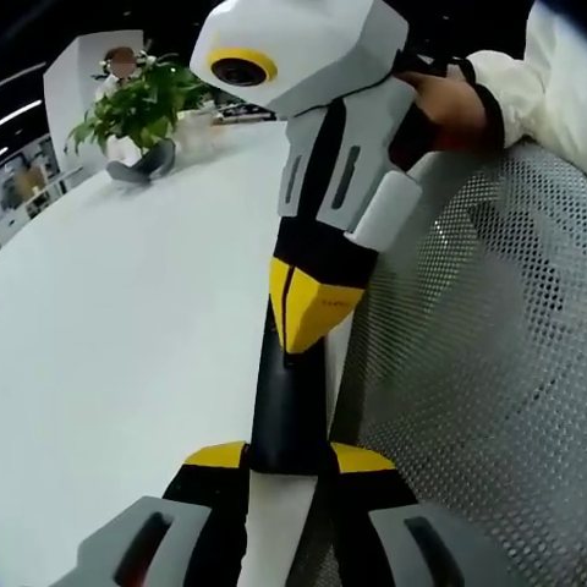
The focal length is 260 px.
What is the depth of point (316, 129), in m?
0.10
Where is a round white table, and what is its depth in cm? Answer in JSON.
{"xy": [97, 330], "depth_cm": 17.9}
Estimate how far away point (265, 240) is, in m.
0.26
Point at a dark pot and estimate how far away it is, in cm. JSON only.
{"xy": [159, 159], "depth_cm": 47.3}
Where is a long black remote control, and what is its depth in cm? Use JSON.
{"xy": [285, 410], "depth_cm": 12.6}
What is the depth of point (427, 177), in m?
0.16
